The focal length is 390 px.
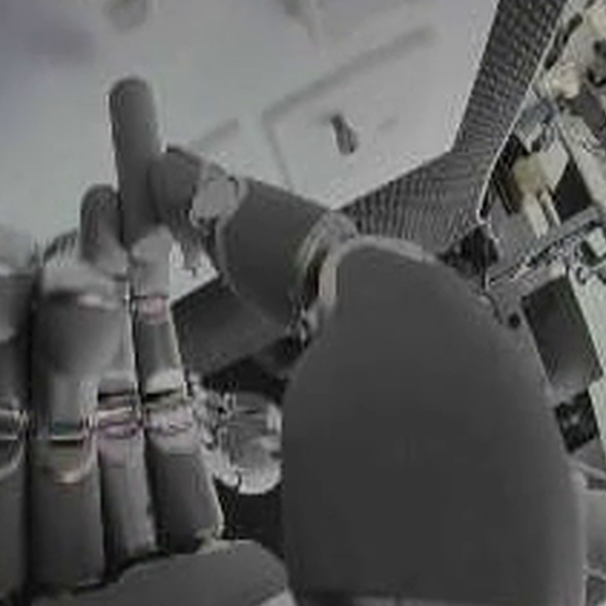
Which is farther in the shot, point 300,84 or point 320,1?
point 300,84

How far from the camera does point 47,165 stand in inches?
6.45

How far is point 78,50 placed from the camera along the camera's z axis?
0.13 m

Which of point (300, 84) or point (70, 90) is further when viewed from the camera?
point (300, 84)

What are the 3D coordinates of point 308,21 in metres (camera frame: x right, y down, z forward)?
(0.006, -0.109, 0.171)

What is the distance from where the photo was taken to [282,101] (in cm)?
21.3

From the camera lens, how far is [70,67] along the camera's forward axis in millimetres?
130

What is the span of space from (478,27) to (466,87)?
59mm

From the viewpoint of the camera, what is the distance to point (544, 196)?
147.2 centimetres

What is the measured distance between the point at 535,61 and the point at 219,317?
42.6 centimetres

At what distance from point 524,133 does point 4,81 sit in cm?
144.0

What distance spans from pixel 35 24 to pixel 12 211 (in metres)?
0.10

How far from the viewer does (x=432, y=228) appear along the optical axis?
1.839ft

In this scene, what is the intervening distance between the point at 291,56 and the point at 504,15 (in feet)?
0.53

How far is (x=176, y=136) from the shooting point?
197 mm

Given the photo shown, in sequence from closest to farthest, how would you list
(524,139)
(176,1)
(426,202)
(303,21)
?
1. (176,1)
2. (303,21)
3. (426,202)
4. (524,139)

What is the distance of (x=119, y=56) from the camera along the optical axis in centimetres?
13.9

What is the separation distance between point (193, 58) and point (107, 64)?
1.57 inches

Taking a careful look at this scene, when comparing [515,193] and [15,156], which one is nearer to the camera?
[15,156]

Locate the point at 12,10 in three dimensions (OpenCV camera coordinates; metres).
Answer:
(-0.098, -0.086, 0.097)

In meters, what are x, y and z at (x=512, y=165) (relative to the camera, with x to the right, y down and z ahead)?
(0.766, -0.394, 1.284)

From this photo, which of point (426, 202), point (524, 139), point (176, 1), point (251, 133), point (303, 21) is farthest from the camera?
point (524, 139)

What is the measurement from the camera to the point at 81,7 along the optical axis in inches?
4.44
